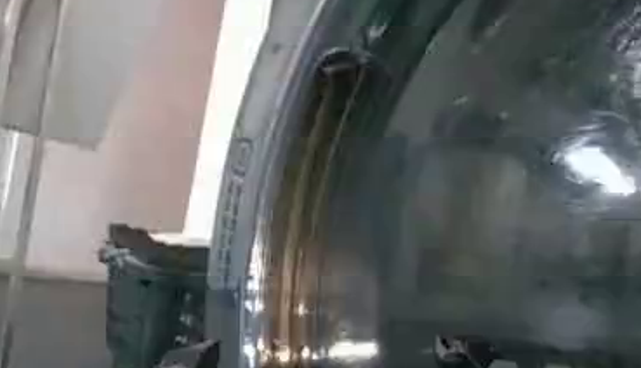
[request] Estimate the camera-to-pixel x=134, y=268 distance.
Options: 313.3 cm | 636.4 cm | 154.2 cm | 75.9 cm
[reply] 154.2 cm
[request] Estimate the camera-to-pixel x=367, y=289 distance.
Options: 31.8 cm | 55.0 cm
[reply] 31.8 cm
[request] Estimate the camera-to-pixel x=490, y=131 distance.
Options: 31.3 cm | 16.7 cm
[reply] 31.3 cm
